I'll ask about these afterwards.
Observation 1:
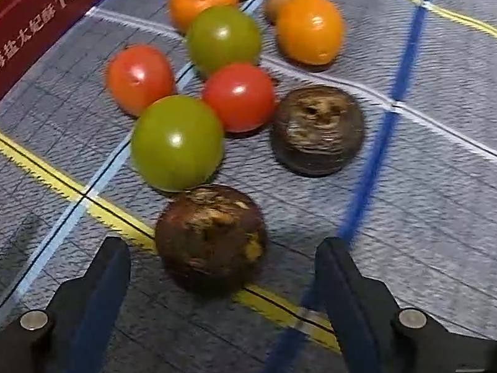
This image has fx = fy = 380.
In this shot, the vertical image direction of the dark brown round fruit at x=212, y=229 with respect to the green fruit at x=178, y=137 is down.
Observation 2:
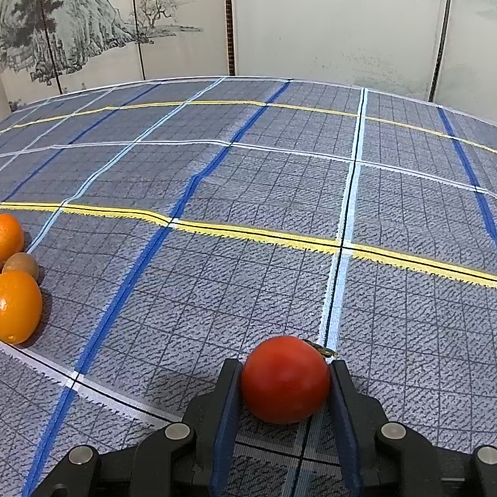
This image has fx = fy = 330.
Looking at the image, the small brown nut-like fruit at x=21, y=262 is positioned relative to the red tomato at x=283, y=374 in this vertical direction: up.
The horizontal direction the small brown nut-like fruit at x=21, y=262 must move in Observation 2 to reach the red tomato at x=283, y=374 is right.
